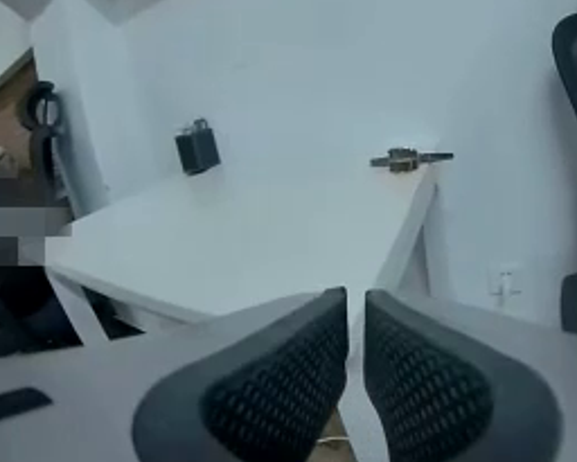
the spot at pixel (217, 125) range from camera (m) = 1.170
farther from camera (the spot at pixel (143, 294) vs the spot at pixel (98, 192)) = spot at pixel (98, 192)
distant one of the spot at pixel (66, 1), the spot at pixel (145, 255) = spot at pixel (66, 1)
direct distance the spot at pixel (145, 255)–the spot at pixel (249, 145) (m) = 0.612
